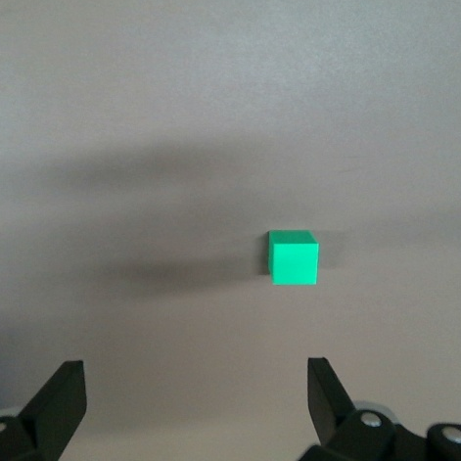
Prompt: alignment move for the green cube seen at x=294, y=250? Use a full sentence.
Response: The alignment correction needed for the green cube seen at x=294, y=250 in the gripper's own frame is 0.069 m to the right and 0.027 m up.

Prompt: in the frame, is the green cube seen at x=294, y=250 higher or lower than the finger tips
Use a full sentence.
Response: The green cube seen at x=294, y=250 is higher in the frame.

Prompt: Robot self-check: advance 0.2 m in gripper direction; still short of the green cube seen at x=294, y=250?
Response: No.

